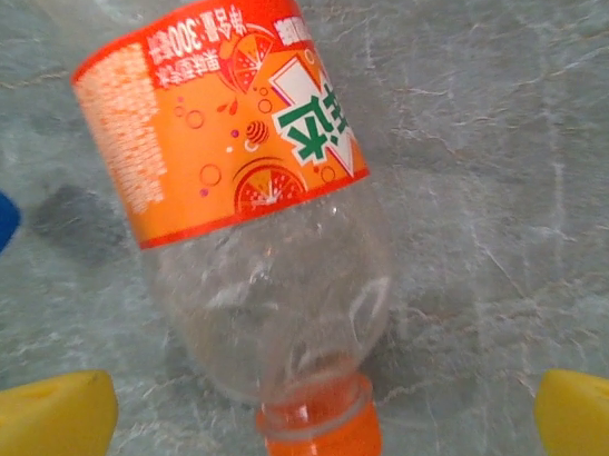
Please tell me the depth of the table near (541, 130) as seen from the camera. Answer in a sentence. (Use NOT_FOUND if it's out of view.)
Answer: Seen from the camera, the table near (541, 130) lies at a depth of 5.3 inches.
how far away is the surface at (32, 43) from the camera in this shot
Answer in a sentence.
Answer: Seen from the camera, the surface at (32, 43) lies at a depth of 5.6 inches.
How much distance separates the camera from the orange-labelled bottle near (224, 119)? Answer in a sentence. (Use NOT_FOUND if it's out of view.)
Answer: The camera is separated from the orange-labelled bottle near (224, 119) by 3.3 inches.
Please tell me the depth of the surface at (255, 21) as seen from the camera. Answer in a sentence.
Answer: Relative to the camera, the surface at (255, 21) sits at a depth of 3.2 inches.
